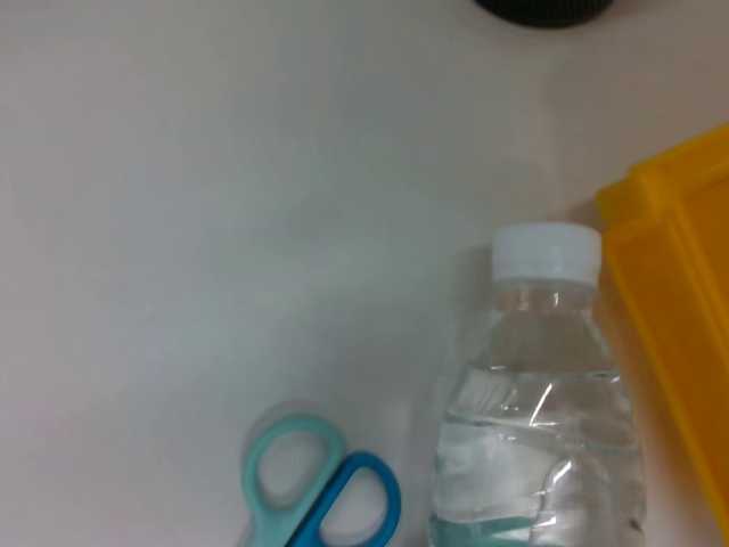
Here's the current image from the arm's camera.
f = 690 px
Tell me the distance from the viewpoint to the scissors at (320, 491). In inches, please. 9
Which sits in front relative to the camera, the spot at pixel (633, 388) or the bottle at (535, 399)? bottle at (535, 399)
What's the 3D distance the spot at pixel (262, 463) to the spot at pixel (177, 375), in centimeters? 4
